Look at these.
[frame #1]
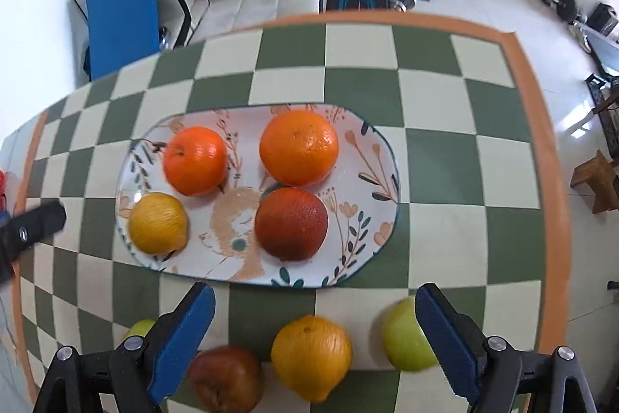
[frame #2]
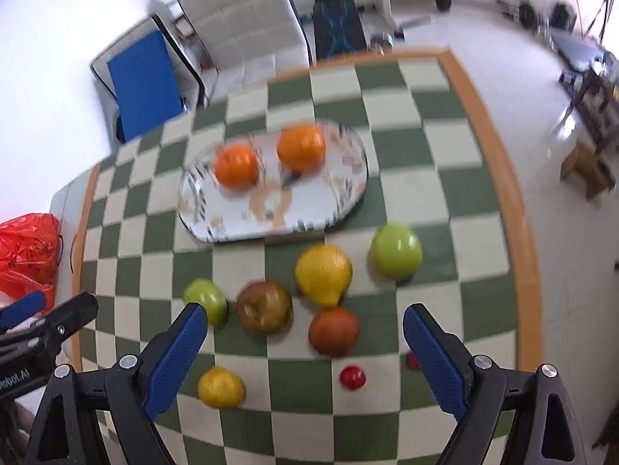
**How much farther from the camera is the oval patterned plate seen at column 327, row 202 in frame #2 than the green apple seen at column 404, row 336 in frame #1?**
154 mm

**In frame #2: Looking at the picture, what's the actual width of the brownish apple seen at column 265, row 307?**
63 mm

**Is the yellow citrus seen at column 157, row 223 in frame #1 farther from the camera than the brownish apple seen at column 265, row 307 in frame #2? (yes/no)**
no

